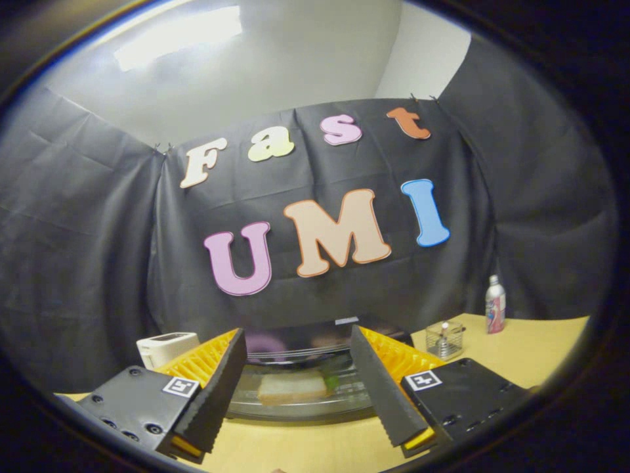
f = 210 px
Estimate, in the real 3D scene, the distance from pixel (x=328, y=153) to pixel (x=436, y=307). I need it in metres. A rough figure will do. Tell me briefly. Answer: Just about 0.90 m.
Estimate, in the real 3D scene, the distance from pixel (x=176, y=231) to pixel (x=159, y=169). I need it in metres. A rough figure will do. Tell me briefly. Answer: Just about 0.58 m.
Estimate, in the real 3D scene, the distance from pixel (x=210, y=270) to pixel (x=192, y=173). I need it in metres. A rough figure will do. Tell me briefly. Answer: Just about 0.62 m.
Depth of pixel (x=328, y=153) from the viewer? I need it in metres. A rough figure will do. Tell me briefly. Answer: Pixel (x=328, y=153) sits about 0.94 m away.
Depth comparison between pixel (x=159, y=169) and pixel (x=210, y=270): which is farther? Tell me briefly. Answer: It's pixel (x=159, y=169).
Compare the depth of pixel (x=192, y=173) and pixel (x=277, y=321); which is closer to the camera? Tell me briefly. Answer: Pixel (x=277, y=321), it seems.
